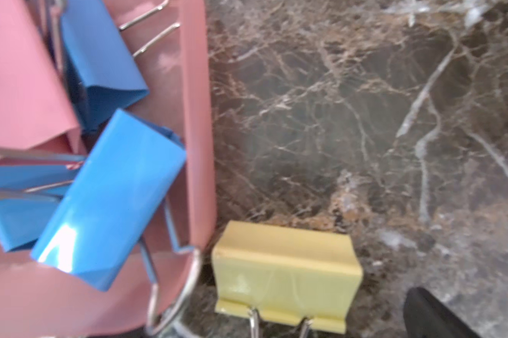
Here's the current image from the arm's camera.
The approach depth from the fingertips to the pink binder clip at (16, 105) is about 0.014 metres.
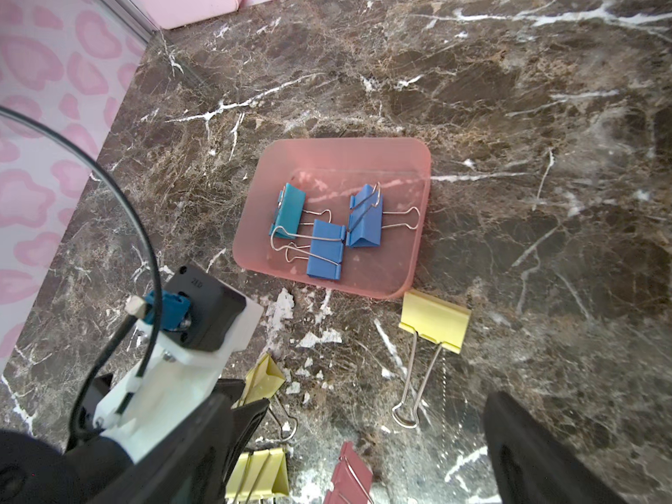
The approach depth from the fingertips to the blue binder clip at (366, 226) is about 0.185 metres.
